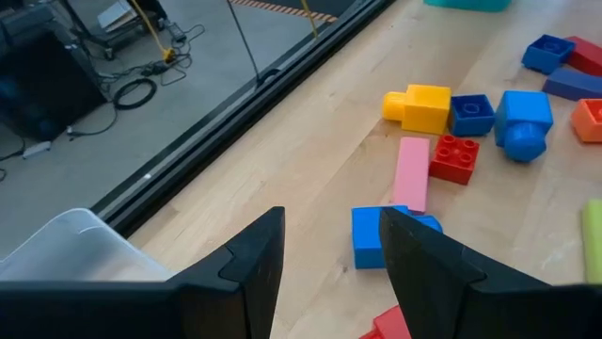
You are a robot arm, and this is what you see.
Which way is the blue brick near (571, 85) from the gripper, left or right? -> Going by the photo, right.
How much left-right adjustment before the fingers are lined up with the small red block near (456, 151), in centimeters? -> It comes to 11.3 cm to the right.
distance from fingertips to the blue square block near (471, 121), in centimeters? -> Around 21.1 cm to the blue square block near (471, 121).
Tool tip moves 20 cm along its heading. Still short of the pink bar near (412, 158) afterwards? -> nope
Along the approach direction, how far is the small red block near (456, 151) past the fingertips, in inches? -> Roughly 5.5 in.
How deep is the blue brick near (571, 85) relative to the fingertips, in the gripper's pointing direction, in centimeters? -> About 19.2 cm.
